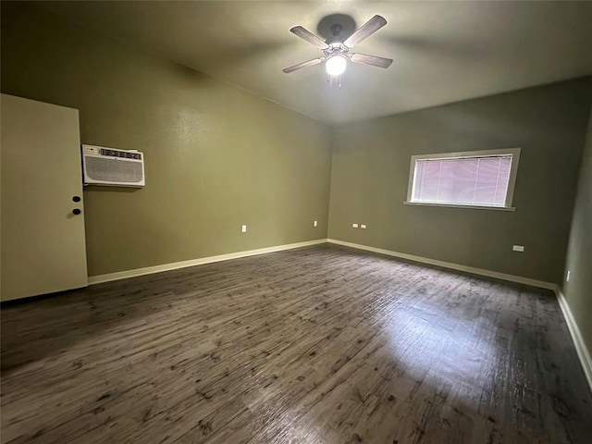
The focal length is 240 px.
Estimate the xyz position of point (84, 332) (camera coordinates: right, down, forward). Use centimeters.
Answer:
(-174, 91, 197)

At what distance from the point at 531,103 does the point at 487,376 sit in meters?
3.95

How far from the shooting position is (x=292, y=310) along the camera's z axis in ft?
8.09

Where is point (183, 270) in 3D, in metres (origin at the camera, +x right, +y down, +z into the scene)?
(-1.67, 0.72, 3.54)

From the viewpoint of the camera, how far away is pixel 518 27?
88.6 inches

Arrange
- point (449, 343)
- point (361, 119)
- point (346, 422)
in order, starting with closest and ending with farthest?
point (346, 422), point (449, 343), point (361, 119)

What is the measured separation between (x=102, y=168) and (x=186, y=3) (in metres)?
1.98

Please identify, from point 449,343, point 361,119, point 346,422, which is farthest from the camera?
point 361,119

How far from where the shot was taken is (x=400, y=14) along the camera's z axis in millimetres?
2189

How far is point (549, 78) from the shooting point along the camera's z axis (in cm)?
315

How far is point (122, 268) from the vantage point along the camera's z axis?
313cm

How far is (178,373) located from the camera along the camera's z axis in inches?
61.7

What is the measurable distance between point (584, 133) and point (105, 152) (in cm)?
604

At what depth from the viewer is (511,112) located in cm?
364

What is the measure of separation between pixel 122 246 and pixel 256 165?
2454 millimetres

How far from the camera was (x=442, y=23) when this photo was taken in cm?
226

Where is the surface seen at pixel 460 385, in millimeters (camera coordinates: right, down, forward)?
(1078, 1072, 1568)

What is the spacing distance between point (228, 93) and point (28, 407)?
160 inches

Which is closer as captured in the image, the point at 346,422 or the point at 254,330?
the point at 346,422

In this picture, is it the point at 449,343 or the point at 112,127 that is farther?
the point at 112,127

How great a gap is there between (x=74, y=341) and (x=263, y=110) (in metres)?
4.09

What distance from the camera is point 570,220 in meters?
3.25
